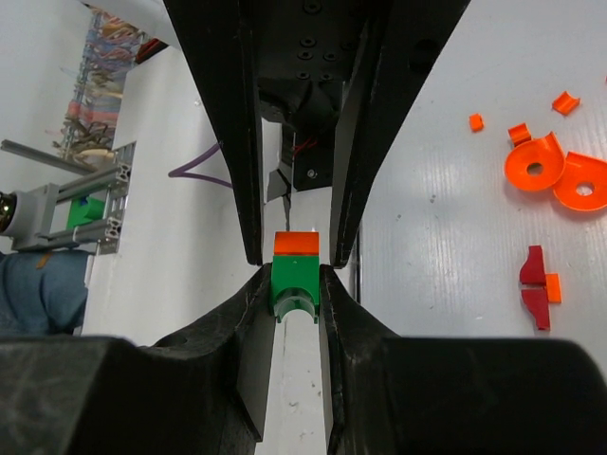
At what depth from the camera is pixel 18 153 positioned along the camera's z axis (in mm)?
1643

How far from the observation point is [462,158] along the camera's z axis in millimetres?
393

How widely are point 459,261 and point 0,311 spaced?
3.230ft

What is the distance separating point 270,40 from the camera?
12.7cm

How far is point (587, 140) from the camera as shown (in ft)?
1.094

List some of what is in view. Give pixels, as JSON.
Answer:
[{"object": "green brick", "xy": [294, 289]}]

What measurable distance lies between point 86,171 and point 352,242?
2032 millimetres

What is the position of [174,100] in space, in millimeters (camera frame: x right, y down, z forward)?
(-273, -251, 740)

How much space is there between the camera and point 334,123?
1.604 ft

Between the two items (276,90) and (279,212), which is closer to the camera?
(276,90)

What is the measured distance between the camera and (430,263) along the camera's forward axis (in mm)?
385

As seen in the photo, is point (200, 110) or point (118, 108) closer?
point (200, 110)

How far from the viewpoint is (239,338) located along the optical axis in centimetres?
7.7

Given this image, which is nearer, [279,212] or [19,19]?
[279,212]

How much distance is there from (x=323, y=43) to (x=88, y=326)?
0.764 meters

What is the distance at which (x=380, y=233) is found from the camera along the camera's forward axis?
42.4cm

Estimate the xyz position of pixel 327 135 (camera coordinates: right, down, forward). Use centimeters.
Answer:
(2.2, -11.9, 49.1)

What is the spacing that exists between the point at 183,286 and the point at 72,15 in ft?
7.555
